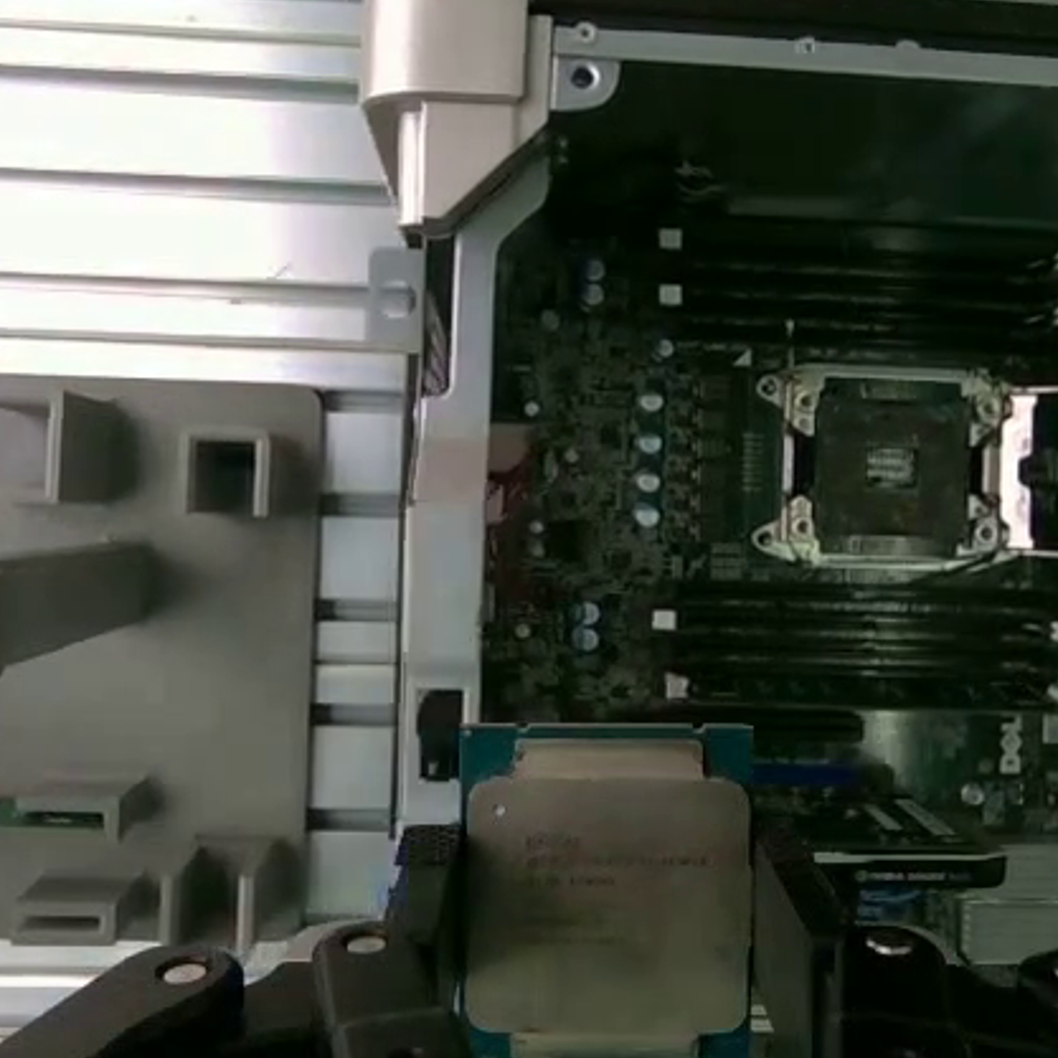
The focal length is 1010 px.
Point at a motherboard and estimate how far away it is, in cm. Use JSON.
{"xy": [886, 498], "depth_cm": 37.3}
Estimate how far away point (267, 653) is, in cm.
37.5
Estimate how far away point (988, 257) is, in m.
0.377
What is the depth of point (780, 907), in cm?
13.3
